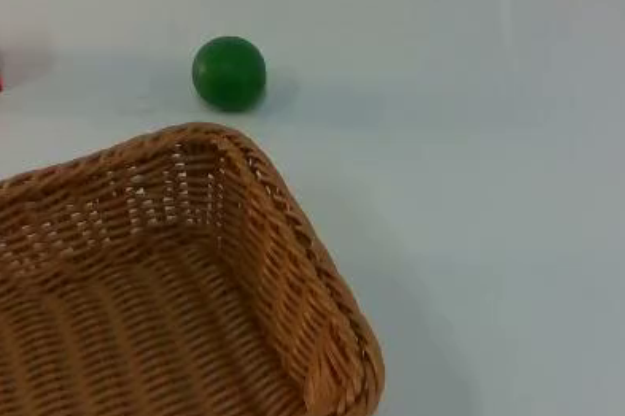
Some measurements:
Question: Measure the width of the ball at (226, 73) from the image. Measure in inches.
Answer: 1.8in

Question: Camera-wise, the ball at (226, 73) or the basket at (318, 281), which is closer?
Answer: the basket

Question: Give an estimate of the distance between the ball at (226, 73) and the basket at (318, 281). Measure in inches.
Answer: 8.0in

